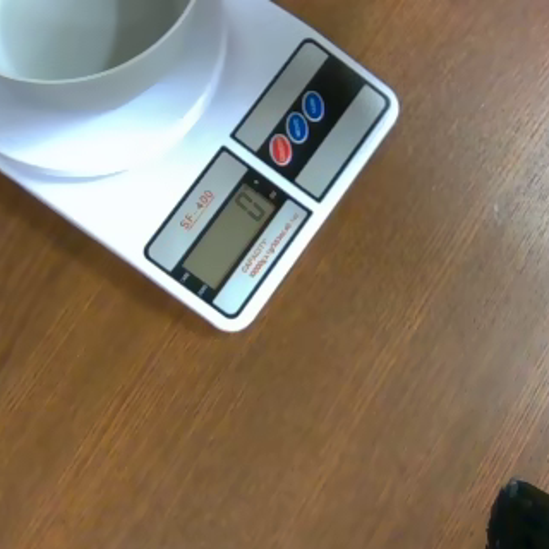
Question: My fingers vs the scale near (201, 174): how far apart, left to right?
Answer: left 1.9 centimeters

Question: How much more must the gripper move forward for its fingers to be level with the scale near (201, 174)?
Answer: 20.7 centimeters

